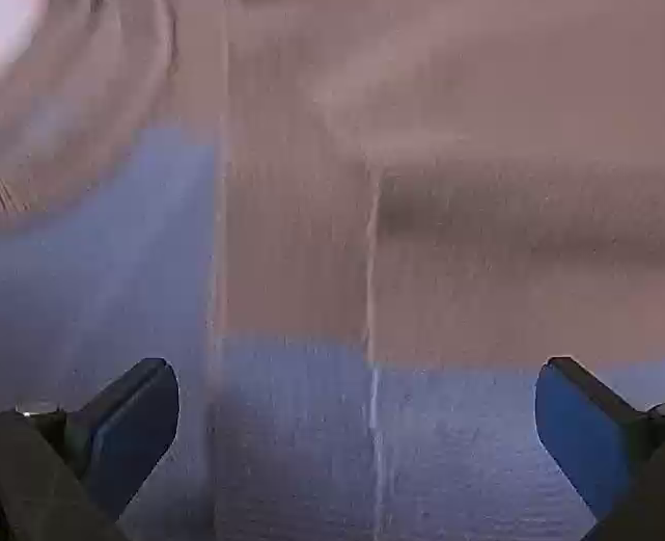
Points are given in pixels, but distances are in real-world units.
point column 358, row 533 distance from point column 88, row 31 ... 0.181 m
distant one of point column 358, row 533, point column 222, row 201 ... point column 222, row 201
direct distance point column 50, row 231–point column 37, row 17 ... 0.090 m
